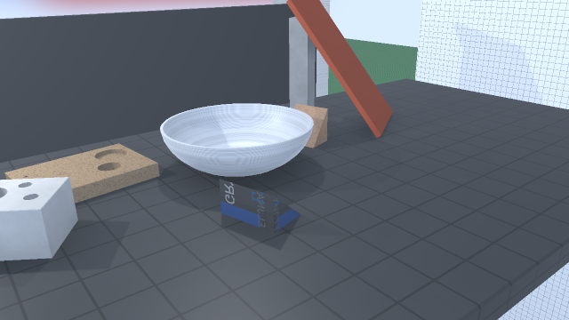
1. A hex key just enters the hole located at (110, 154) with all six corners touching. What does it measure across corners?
~1.5 inches
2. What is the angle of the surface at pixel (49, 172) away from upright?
~90°
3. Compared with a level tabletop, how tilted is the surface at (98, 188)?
~90°
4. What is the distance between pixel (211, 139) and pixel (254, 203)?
~8.8 inches
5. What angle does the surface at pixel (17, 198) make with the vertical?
~90°
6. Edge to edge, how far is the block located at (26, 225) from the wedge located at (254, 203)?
~5.5 inches
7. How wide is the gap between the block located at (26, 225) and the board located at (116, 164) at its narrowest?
~0.6 inches
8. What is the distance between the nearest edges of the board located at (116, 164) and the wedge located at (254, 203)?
~5.0 inches
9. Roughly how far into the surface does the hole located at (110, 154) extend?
~0.2 inches
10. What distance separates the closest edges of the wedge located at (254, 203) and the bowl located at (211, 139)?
~1.2 inches
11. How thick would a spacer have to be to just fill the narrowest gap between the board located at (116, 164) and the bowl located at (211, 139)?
~0.8 inches
